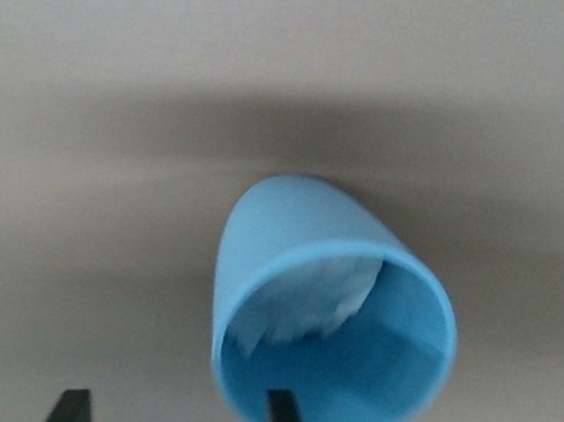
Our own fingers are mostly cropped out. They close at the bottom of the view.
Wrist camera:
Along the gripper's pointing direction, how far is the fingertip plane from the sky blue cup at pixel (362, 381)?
Estimated 6.6 cm.
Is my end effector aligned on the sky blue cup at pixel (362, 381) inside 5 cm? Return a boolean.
false
